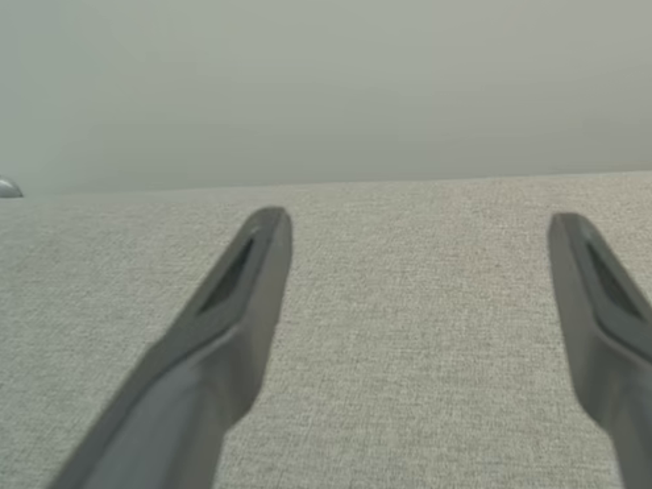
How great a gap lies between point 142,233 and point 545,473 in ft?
1.00

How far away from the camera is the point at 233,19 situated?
2.135ft

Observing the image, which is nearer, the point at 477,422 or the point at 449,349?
the point at 477,422

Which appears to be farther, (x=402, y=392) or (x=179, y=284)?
(x=179, y=284)

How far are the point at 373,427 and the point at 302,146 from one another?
0.49 meters

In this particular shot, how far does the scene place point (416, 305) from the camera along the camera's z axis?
1.047 feet

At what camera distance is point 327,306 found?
334mm

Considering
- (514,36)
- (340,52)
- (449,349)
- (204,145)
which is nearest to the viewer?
(449,349)

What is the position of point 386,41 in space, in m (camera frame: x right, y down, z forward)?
(0.058, -0.196, 0.606)

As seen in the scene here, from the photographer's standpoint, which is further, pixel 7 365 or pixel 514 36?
pixel 514 36

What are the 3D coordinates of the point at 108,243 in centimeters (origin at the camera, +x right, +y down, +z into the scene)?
(-14.2, -0.2, 44.4)

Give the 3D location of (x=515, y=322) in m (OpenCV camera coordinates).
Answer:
(0.087, 0.036, 0.296)

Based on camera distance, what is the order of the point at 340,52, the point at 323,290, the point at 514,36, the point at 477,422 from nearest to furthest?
the point at 477,422 < the point at 323,290 < the point at 514,36 < the point at 340,52

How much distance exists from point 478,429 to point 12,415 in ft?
0.69

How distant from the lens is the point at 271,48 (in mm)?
654

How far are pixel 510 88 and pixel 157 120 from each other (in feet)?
1.34

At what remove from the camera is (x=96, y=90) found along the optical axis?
2.526 feet

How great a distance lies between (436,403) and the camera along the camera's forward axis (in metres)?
0.27

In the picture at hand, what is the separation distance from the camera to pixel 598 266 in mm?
90

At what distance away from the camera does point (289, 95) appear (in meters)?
0.68

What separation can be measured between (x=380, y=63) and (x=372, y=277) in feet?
1.11

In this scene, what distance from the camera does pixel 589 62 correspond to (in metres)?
0.55

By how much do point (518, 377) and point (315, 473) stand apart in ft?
0.29
